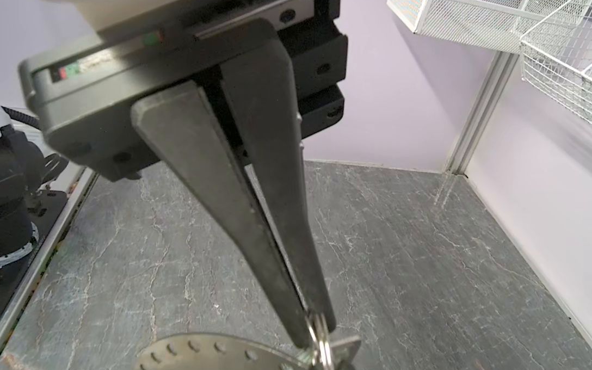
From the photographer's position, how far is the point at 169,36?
0.327 ft

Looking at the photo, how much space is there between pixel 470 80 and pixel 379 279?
46.9 centimetres

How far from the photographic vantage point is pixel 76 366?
1.236 ft

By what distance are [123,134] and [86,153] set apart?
10mm

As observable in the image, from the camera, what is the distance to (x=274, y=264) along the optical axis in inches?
4.44

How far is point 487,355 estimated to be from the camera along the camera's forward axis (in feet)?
1.47

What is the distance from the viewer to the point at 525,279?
0.57 meters

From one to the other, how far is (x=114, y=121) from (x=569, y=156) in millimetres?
686

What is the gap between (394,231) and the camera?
611 millimetres

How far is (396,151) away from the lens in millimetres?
808

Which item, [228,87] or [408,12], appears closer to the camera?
[228,87]

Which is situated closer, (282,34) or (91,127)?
(91,127)

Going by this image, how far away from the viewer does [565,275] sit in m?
0.55

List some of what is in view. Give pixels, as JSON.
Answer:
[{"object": "key ring", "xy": [326, 356]}]

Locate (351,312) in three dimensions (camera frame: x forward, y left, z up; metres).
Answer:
(0.472, -0.075, -0.153)

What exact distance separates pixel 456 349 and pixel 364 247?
18.4cm

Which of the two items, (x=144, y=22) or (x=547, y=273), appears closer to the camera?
(x=144, y=22)

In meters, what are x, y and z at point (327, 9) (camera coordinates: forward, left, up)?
(0.115, -0.011, 0.052)
